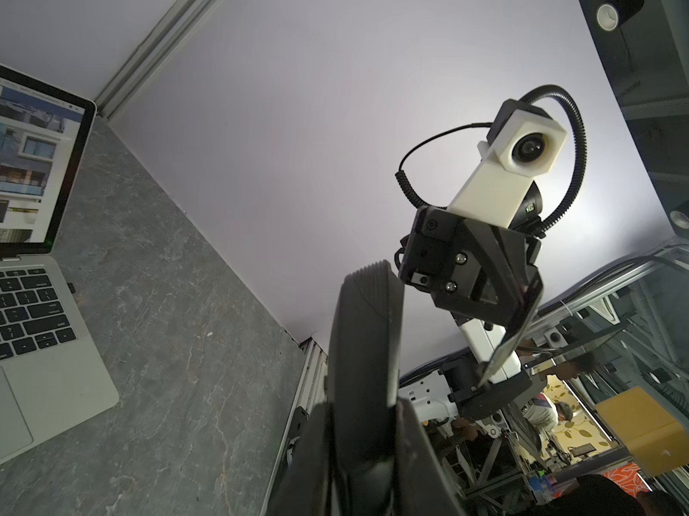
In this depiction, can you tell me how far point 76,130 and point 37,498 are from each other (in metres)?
0.38

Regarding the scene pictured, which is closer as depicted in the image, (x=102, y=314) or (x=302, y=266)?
(x=102, y=314)

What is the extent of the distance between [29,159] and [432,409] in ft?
2.04

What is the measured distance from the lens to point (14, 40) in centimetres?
48.9

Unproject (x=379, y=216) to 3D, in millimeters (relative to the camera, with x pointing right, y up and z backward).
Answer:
(90, 96, -721)

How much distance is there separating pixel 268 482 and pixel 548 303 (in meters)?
0.77

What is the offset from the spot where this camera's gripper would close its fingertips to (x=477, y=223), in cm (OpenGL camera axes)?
(7.9, 6.9, -8.1)

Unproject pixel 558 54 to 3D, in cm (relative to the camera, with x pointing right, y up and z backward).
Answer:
(45.4, 40.4, -59.3)

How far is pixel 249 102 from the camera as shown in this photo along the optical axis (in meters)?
0.66

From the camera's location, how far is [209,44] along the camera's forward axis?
63.3 cm

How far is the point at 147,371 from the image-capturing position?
1.463 ft

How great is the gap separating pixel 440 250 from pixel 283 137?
23.18 inches

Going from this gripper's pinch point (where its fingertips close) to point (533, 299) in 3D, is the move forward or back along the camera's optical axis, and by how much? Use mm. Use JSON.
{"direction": "forward", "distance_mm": 44}

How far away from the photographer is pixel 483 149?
0.19 meters

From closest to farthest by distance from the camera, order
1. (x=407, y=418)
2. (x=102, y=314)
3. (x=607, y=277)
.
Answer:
1. (x=407, y=418)
2. (x=102, y=314)
3. (x=607, y=277)

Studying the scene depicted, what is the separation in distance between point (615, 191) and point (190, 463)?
99.7 centimetres

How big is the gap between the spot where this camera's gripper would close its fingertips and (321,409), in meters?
0.03

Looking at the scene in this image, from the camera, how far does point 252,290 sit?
0.78 metres

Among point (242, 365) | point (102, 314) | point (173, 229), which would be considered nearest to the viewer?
point (102, 314)

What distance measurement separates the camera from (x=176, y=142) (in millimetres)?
688

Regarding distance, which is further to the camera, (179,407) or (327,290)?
(327,290)

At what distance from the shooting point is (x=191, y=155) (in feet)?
2.28

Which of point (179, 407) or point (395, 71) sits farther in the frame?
point (395, 71)

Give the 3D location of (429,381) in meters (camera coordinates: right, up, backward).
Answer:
(0.149, -0.202, -0.504)

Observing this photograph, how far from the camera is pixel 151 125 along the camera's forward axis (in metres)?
0.68

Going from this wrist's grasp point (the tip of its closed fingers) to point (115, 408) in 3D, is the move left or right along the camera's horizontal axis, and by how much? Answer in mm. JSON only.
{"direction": "left", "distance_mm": 300}

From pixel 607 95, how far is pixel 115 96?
3.544 feet
